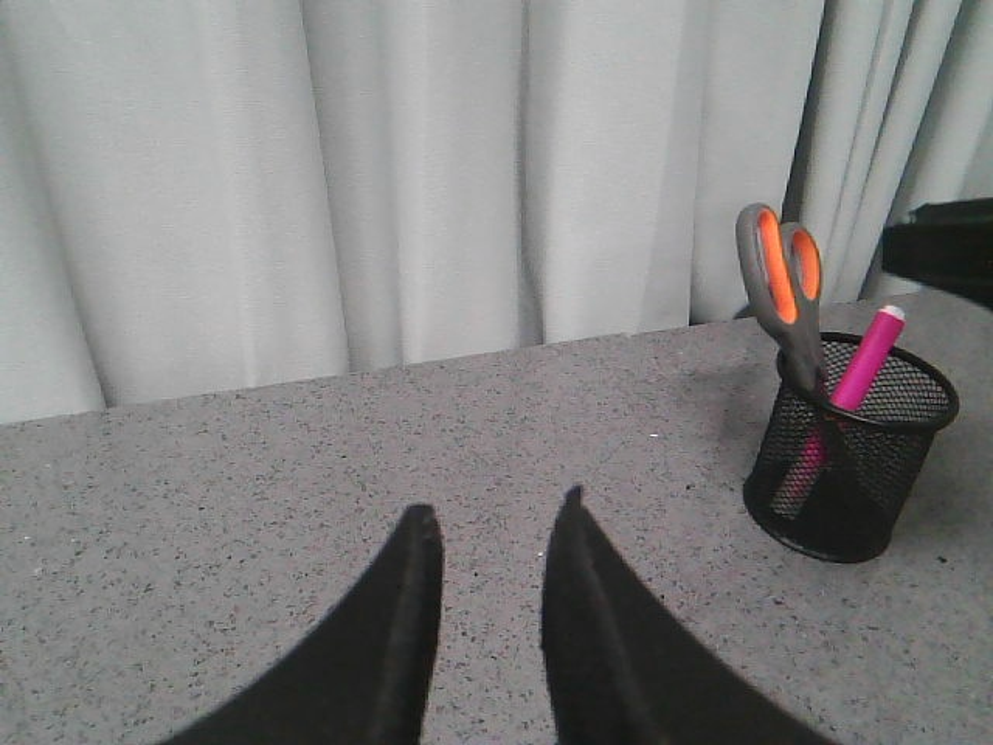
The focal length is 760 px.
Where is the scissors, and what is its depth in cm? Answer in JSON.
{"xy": [778, 255], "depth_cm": 40.5}
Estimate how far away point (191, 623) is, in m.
0.367
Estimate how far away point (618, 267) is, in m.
0.584
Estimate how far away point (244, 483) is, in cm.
45.0
